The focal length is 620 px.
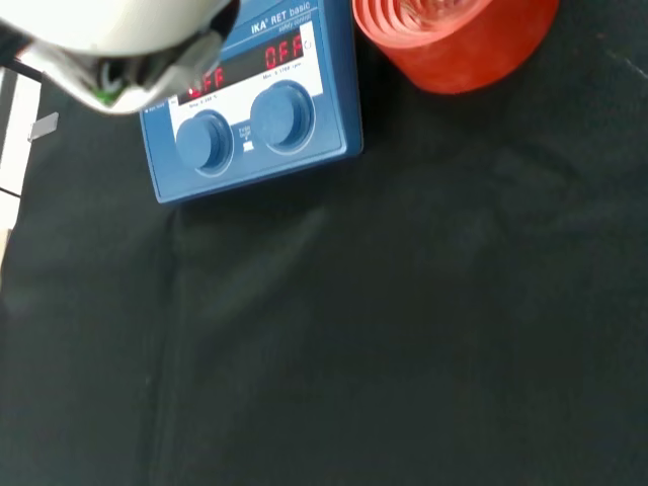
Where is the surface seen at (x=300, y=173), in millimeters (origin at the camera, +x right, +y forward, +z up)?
(-16, 384, 44)

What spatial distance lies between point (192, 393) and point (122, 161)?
0.709 feet

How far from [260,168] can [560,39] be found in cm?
17.5

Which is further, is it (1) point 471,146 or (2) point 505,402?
(1) point 471,146

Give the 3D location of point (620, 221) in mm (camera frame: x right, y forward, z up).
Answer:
(125, 265, 10)

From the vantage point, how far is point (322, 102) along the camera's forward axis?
0.340 m

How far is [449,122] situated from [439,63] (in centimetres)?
3.5

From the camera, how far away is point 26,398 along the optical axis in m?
0.496

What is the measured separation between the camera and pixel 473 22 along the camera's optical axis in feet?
0.927

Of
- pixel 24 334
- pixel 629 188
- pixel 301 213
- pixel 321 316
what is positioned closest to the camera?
pixel 629 188

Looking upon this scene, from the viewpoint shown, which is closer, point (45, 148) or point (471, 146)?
point (471, 146)

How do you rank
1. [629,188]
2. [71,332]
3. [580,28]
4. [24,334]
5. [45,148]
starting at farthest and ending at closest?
[45,148] > [24,334] > [71,332] > [580,28] > [629,188]

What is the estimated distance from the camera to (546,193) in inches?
11.32

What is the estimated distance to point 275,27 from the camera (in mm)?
355

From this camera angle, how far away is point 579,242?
0.893ft

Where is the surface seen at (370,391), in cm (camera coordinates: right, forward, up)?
(2.2, 31.4, -7.5)

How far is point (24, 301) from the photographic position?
0.538 m

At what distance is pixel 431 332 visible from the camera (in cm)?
30.2

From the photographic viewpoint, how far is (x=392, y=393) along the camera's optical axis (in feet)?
1.004

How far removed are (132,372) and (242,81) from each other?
8.32 inches

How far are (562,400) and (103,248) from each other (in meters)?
0.361

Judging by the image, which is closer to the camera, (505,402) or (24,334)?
(505,402)

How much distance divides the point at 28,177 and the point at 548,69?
48.7 centimetres
